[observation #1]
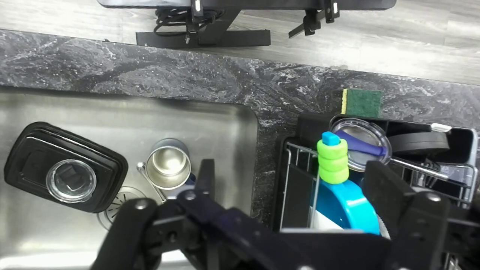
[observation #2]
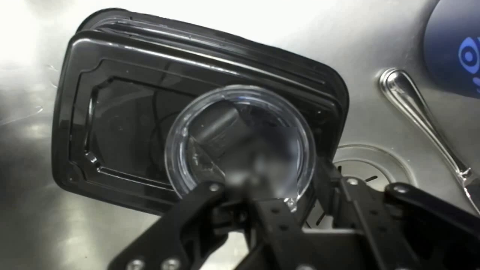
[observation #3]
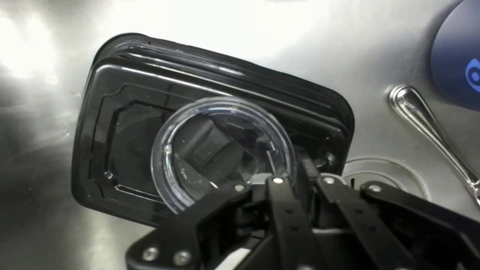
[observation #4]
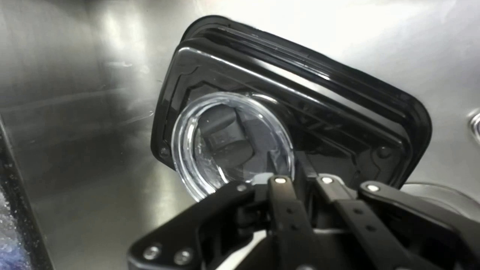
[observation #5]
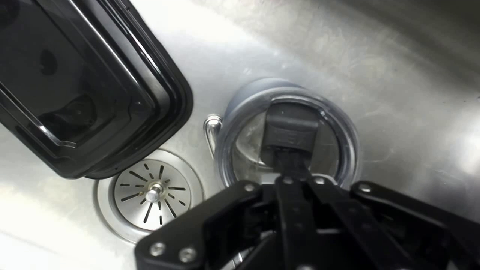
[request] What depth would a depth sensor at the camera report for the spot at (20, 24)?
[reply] 193 mm
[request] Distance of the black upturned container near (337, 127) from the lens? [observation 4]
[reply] 183 mm
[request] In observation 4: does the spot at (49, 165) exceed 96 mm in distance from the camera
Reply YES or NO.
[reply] YES
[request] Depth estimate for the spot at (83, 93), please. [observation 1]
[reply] 580 mm
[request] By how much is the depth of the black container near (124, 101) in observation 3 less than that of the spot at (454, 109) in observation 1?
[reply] 429 mm
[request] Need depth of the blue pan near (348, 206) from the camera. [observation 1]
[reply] 350 mm
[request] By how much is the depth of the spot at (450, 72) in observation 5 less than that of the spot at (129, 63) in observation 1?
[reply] 204 mm
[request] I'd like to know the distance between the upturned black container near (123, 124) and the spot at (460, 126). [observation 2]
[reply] 251 mm
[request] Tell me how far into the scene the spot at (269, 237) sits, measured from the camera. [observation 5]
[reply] 95 mm
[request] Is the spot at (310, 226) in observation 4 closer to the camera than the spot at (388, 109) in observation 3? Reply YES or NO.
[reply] YES
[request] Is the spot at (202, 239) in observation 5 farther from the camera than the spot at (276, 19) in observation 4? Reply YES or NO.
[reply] NO
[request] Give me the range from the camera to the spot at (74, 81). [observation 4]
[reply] 238 mm
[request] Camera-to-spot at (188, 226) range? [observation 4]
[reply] 95 mm
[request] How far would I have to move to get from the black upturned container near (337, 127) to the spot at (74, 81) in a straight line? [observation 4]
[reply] 219 mm
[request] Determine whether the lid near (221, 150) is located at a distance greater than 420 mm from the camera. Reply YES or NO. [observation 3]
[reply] NO
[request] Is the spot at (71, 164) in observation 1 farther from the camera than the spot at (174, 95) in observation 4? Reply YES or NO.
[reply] YES
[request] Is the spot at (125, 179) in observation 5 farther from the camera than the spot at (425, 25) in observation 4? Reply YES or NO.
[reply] YES
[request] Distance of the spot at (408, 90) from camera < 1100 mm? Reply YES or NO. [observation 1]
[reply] YES
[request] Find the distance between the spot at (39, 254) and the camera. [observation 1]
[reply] 610 mm
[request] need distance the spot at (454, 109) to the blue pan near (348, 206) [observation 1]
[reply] 451 mm
